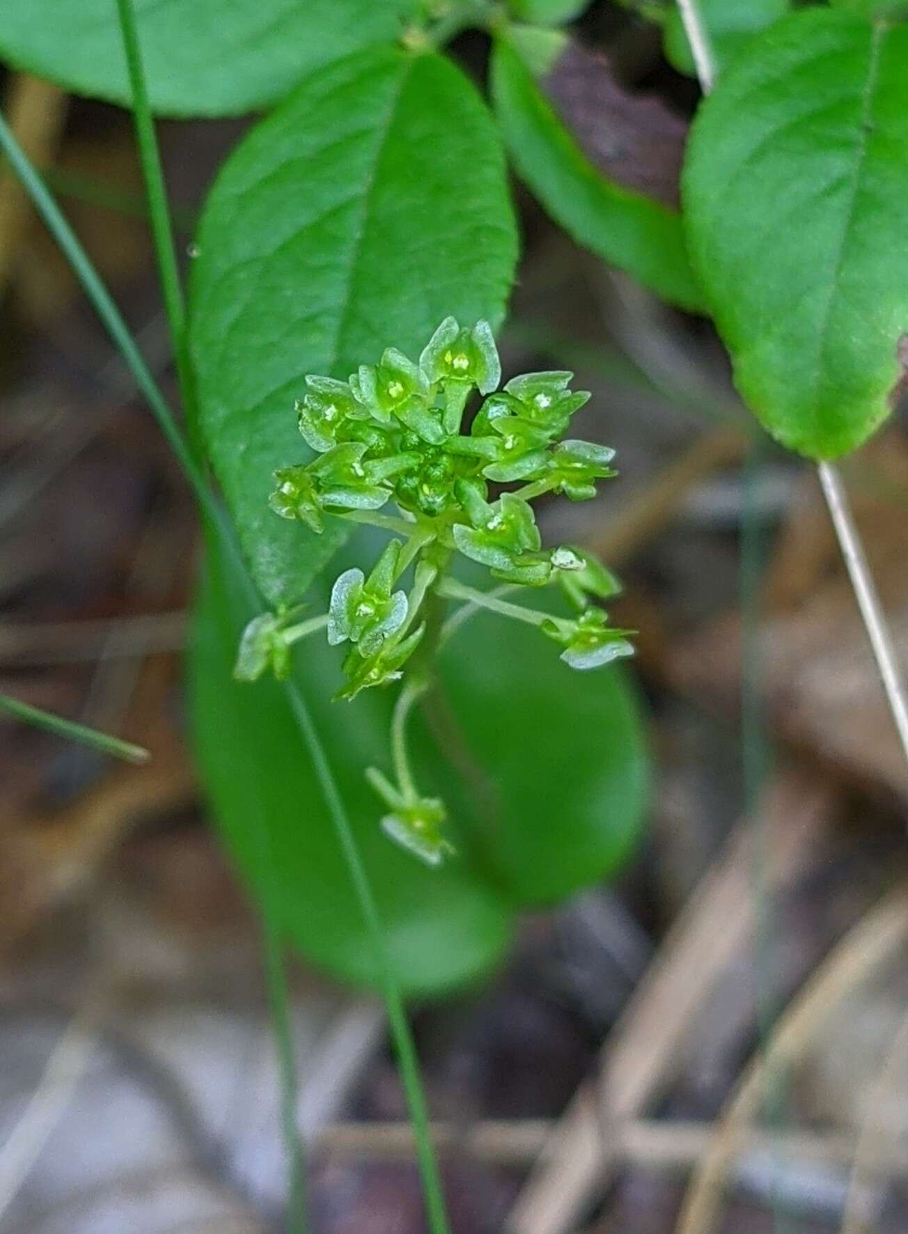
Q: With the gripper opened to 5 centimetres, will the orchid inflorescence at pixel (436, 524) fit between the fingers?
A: Yes.
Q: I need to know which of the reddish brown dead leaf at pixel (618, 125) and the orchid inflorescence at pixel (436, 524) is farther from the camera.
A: The reddish brown dead leaf.
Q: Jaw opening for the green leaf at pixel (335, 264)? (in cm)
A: 2.7 centimetres.
